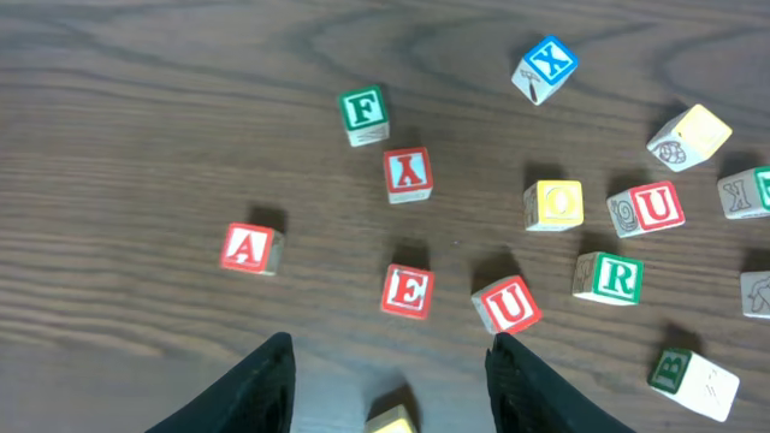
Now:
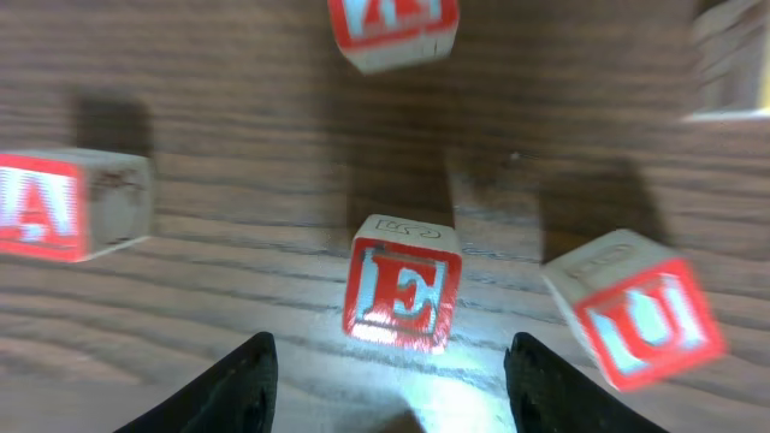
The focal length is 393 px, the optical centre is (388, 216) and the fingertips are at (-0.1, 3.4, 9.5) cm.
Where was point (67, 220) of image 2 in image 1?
[259, 253]
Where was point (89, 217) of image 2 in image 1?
[269, 253]
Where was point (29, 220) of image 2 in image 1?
[242, 252]
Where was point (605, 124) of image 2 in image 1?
[492, 230]
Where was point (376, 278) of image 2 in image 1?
[398, 283]
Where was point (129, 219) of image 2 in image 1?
[275, 260]
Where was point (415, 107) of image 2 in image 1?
[414, 219]
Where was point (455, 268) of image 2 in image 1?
[431, 280]
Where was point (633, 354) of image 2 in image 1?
[505, 319]
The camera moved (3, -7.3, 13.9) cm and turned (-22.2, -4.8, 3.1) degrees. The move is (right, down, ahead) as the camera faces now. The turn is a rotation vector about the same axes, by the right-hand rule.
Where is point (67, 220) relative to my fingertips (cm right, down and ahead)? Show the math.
Same point in image 1: (259, 253)
Lens distortion: small
With the camera's turn undone = (259, 253) rotated by (22.2, 4.8, -3.1) degrees = (289, 104)
Disparity in x = 289 - 67 = 222 px
Pixels from centre = 289 - 388 = -99 px
Depth = (focal length × move right - pixels from centre × move ahead) / disparity = (393 × 3 - (-99) × 13.9) / 222 = (1179 - (-1376.1)) / 222 = 2555.1 / 222 = 11.5 cm
Right of the camera = (x - centre x) × depth / focal length = (67 - 388) × 11.5 / 393 = -9.4 cm
Down from the camera = (y - centre y) × depth / focal length = (220 - 216) × 11.5 / 393 = 0.1 cm
Offset = (right, down, depth) - fingertips = (-9.4, 0.1, 11.5) - (-0.1, 3.4, 9.5) = (-9.3, -3.3, 2.0) cm
Would closing now pinch that exact spot? no
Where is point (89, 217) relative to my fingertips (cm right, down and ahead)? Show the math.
Same point in image 1: (269, 253)
Lens distortion: small
With the camera's turn undone = (269, 253) rotated by (22.2, 4.8, -3.1) degrees = (299, 104)
Disparity in x = 299 - 89 = 210 px
Pixels from centre = 299 - 388 = -89 px
Depth = (focal length × move right - pixels from centre × move ahead) / disparity = (393 × 3 - (-89) × 13.9) / 210 = (1179 - (-1237.1)) / 210 = 2416.1 / 210 = 11.5 cm
Right of the camera ≈ -8.9 cm
Down from the camera ≈ 0.0 cm
Offset = (right, down, depth) - fingertips = (-8.9, 0.0, 11.5) - (-0.1, 3.4, 9.5) = (-8.8, -3.4, 2.0) cm
Would closing now pinch that exact spot? no
